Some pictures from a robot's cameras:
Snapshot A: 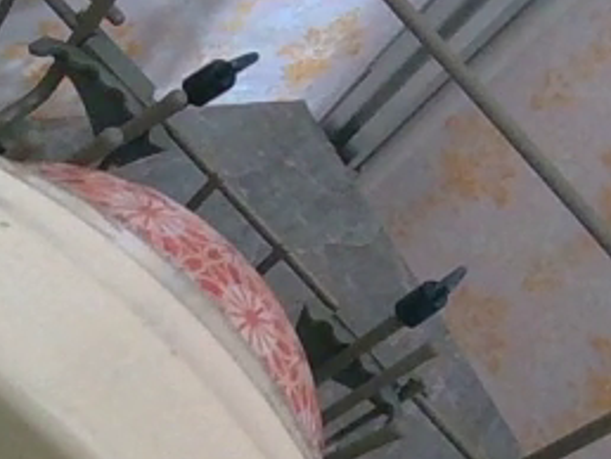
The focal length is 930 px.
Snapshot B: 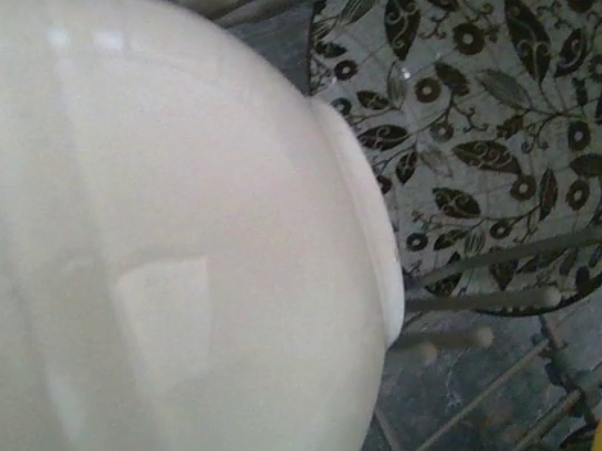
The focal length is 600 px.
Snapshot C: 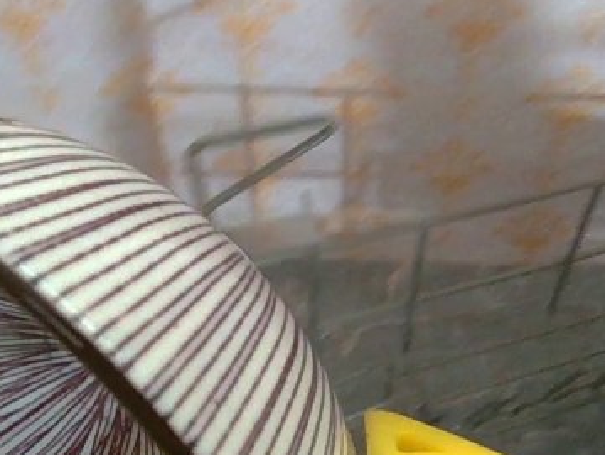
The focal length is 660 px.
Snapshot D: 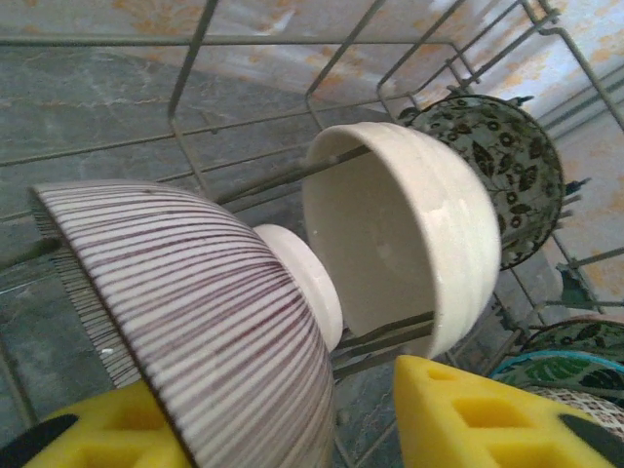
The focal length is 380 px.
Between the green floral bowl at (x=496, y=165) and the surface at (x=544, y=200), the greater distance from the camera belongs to the green floral bowl at (x=496, y=165).
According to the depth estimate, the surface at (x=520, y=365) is 25 centimetres from the camera.
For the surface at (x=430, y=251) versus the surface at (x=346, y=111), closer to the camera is the surface at (x=430, y=251).
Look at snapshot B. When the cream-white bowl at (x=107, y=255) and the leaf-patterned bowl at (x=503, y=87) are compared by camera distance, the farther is the leaf-patterned bowl.
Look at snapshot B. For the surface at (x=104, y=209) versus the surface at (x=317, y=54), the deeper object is the surface at (x=317, y=54).
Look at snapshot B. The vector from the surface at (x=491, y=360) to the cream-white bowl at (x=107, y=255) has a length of 25 centimetres.
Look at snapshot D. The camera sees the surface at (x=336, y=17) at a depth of 29 centimetres.
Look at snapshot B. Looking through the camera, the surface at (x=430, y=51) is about 20 centimetres away.
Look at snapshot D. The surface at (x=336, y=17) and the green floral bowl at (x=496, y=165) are 16 centimetres apart.
